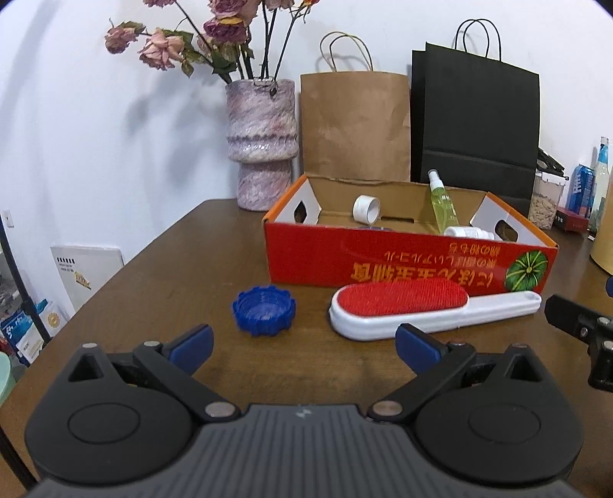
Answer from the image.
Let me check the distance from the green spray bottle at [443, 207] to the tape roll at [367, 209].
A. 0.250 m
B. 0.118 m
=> B.
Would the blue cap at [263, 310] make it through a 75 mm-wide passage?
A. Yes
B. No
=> A.
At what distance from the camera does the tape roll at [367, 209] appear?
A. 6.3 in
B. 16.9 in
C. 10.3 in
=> B.
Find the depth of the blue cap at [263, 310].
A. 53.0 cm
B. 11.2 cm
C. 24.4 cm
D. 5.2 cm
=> C.
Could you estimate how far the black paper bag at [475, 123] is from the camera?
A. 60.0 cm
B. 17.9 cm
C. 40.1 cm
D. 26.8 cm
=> C.
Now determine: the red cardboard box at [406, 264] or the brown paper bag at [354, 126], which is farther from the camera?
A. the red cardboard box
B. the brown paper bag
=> B.
